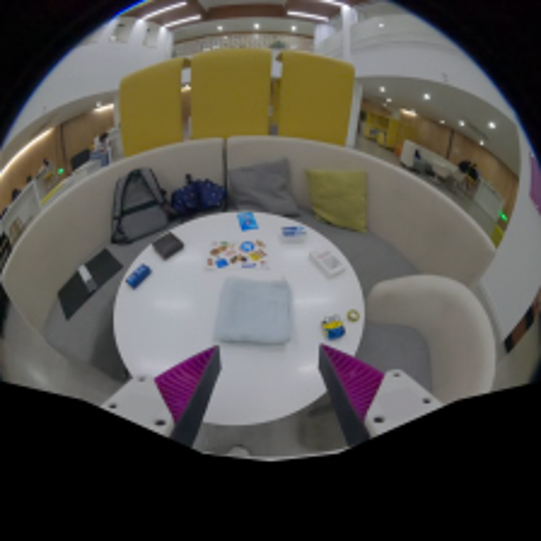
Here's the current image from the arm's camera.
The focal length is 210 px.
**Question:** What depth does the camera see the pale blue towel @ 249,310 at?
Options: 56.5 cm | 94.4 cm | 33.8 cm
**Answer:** 56.5 cm

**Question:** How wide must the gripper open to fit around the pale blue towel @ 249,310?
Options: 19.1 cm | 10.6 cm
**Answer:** 19.1 cm

